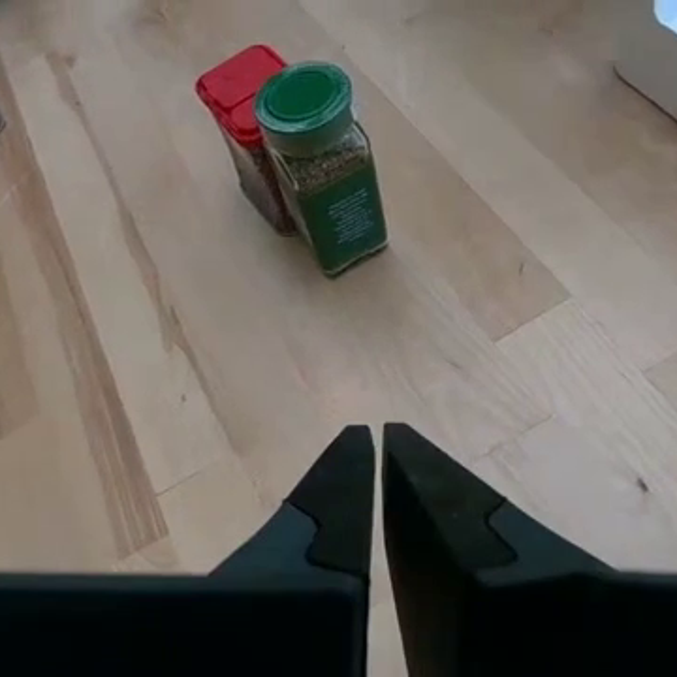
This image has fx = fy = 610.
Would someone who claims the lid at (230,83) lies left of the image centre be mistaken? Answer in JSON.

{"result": "no"}

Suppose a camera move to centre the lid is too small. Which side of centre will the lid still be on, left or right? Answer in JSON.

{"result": "left"}

